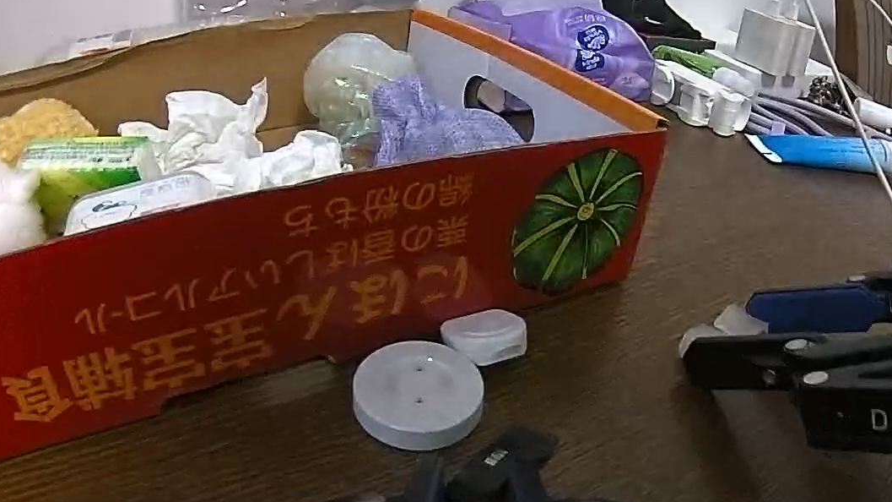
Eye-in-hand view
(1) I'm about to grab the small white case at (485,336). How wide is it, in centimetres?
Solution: 2.6
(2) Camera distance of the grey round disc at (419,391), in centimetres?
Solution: 18.7
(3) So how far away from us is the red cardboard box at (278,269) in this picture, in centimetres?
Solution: 16.9
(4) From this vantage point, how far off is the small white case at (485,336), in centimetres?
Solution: 20.7
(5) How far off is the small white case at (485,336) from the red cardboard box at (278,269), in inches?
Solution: 2.8
